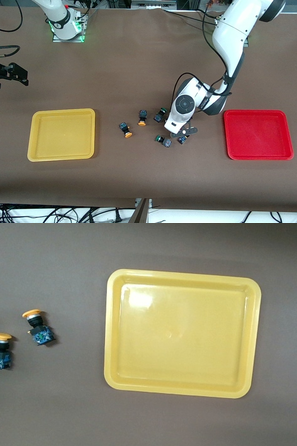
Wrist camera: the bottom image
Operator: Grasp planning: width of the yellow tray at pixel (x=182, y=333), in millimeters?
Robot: Close to 339 millimeters.
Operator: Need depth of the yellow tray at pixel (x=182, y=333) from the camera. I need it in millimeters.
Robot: 564 millimeters, roughly.
